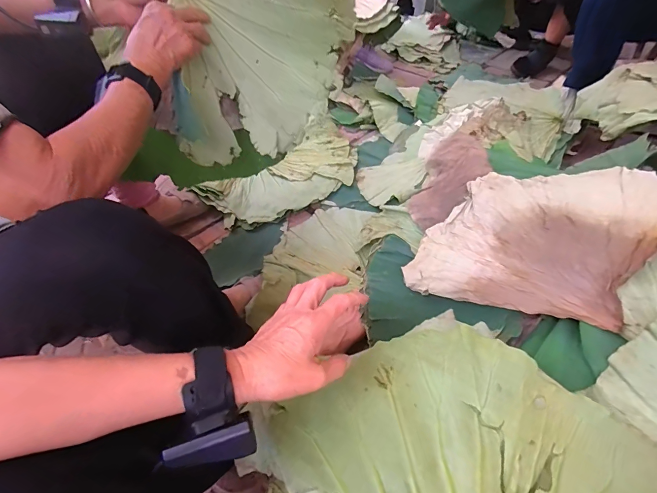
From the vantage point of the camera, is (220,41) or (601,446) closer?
(601,446)

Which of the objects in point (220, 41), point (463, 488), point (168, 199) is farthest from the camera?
point (168, 199)

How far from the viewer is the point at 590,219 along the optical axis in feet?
1.961

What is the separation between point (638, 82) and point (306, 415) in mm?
950

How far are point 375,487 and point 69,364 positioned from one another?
254 mm

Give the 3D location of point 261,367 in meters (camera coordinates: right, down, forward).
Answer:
(-0.054, 0.098, 0.287)

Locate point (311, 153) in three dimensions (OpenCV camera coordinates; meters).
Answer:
(-0.051, -0.283, 1.074)

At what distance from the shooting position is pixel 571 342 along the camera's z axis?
550mm

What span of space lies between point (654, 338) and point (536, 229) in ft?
0.724

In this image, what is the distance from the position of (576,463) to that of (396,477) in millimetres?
159

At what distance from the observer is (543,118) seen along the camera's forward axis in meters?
1.045

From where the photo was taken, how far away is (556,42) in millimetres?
1458

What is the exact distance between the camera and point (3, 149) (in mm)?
312

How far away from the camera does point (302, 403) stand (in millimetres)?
387

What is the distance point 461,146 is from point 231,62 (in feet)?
1.666

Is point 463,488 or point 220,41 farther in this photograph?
point 220,41

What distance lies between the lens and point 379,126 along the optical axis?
116.2 centimetres

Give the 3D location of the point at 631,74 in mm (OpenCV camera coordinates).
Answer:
(681, -386, 795)

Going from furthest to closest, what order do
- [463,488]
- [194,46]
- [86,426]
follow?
1. [194,46]
2. [463,488]
3. [86,426]

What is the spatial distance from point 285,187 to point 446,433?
0.738 meters

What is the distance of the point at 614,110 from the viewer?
0.769 metres

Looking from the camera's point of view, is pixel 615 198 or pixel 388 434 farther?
pixel 615 198

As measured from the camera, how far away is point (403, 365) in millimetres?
393
